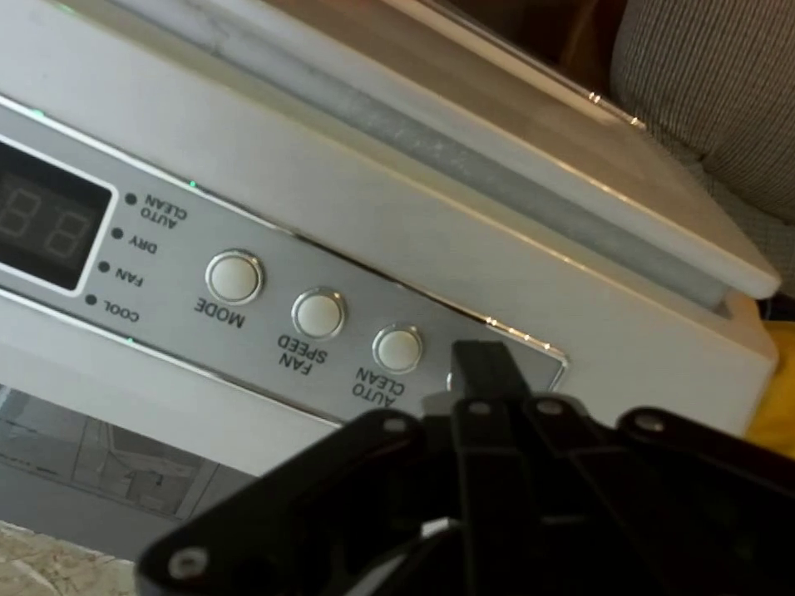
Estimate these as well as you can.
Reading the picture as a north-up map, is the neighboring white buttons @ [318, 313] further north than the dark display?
no
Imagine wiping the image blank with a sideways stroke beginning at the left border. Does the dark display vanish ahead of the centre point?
yes
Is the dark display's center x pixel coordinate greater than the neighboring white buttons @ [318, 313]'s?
no
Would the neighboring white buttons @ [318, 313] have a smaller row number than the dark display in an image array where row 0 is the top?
no
